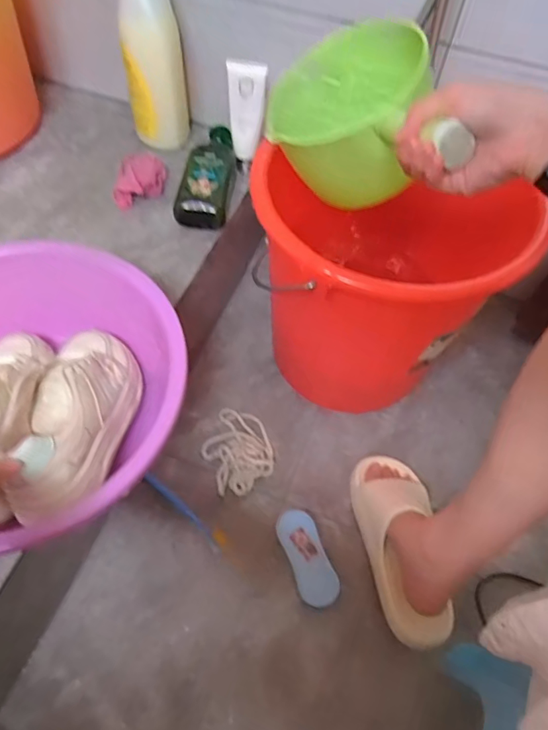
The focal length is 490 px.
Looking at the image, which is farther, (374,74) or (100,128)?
(100,128)

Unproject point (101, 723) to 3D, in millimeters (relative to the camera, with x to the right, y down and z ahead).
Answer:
(-212, 441, 574)

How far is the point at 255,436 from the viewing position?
0.781 meters

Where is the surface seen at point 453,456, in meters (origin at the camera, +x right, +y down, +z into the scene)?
(0.287, 0.148, 0.790)

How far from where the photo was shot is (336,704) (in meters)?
0.605

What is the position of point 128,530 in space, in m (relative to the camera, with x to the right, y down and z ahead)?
(-0.212, 0.242, 0.701)

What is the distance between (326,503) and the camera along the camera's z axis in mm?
734

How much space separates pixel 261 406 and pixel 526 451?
42.8 centimetres

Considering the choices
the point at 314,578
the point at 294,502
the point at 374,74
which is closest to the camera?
the point at 374,74

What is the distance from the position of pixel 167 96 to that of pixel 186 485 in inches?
23.76

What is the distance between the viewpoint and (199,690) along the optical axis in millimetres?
598

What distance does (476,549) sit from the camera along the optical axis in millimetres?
532

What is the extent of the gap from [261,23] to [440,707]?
97.8 cm

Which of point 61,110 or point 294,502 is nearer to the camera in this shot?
point 294,502

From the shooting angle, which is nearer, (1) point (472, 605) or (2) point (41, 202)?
(1) point (472, 605)

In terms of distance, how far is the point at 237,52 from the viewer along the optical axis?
82.1 centimetres

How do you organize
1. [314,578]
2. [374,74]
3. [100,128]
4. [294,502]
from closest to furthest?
1. [374,74]
2. [314,578]
3. [294,502]
4. [100,128]

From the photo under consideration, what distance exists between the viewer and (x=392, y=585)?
2.099 feet

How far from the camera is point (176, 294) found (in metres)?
0.708

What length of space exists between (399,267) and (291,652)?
61.7 centimetres

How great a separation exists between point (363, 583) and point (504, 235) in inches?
21.59

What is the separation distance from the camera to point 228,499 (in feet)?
2.409

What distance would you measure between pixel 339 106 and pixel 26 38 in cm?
66.6
